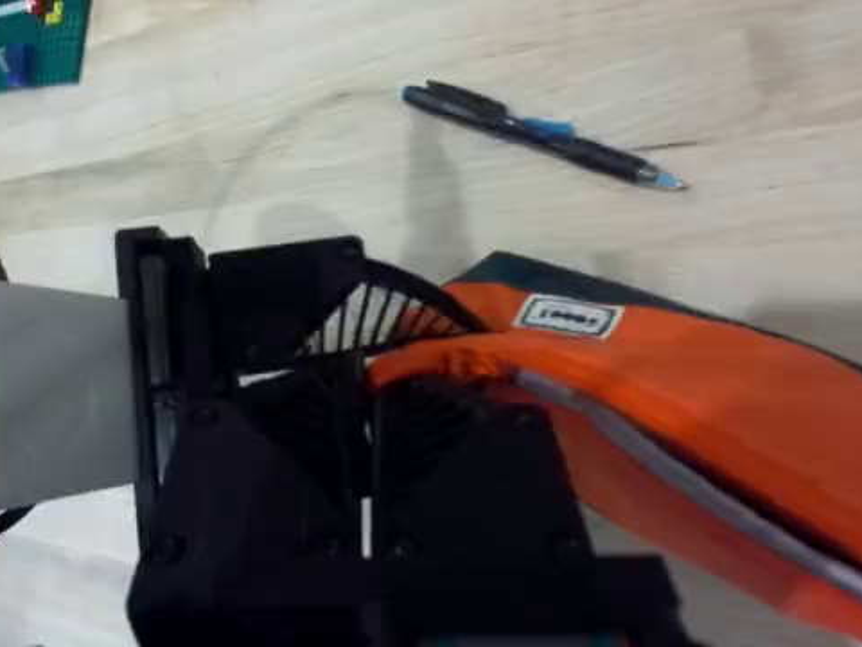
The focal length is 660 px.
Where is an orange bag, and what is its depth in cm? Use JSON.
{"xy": [792, 430], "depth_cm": 18.7}
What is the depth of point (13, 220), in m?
0.524
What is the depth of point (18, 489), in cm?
15.6
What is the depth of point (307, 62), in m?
0.389
